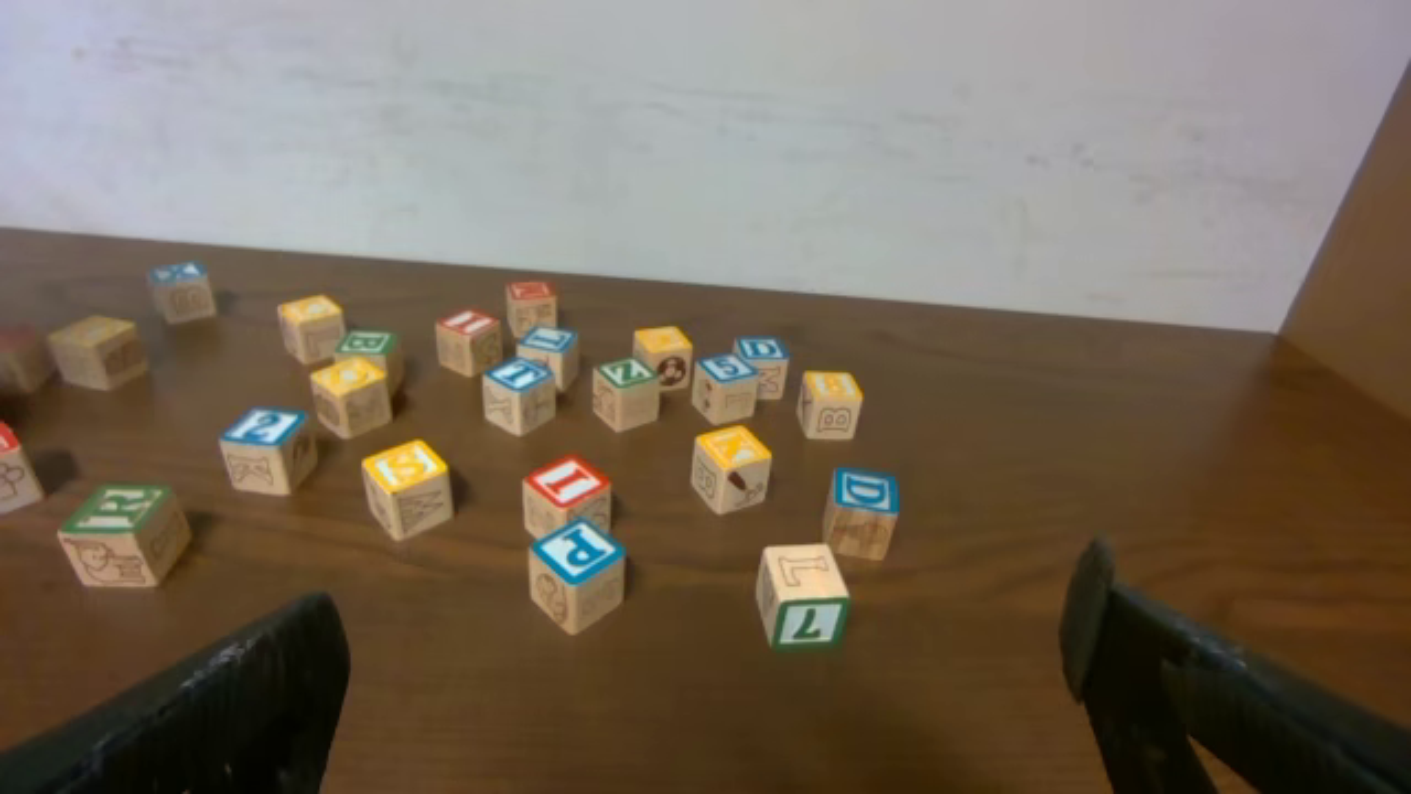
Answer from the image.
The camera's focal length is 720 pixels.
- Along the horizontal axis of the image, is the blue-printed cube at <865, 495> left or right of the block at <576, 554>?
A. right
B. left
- A
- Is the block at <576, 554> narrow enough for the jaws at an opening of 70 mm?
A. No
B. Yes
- B
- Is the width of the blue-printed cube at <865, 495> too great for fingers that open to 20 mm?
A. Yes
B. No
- A
